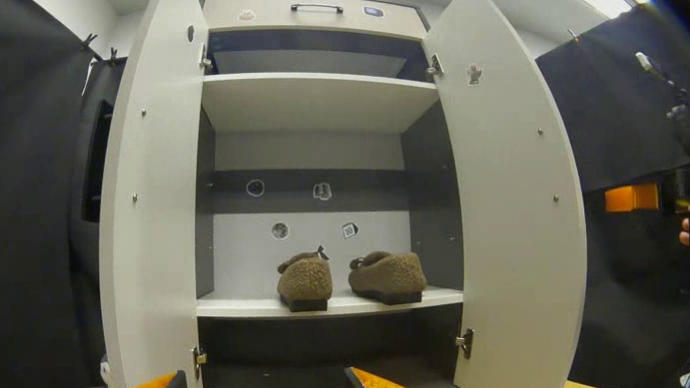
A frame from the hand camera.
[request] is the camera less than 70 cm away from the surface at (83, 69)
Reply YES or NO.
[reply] NO
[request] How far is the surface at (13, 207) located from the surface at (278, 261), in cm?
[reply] Approximately 79.4 cm
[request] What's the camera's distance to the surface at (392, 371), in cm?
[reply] Approximately 57.0 cm
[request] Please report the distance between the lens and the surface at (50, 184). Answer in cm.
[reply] Approximately 69.6 cm
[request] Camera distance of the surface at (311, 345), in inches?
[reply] Approximately 27.2 in
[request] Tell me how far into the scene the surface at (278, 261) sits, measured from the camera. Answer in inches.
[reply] Approximately 29.9 in
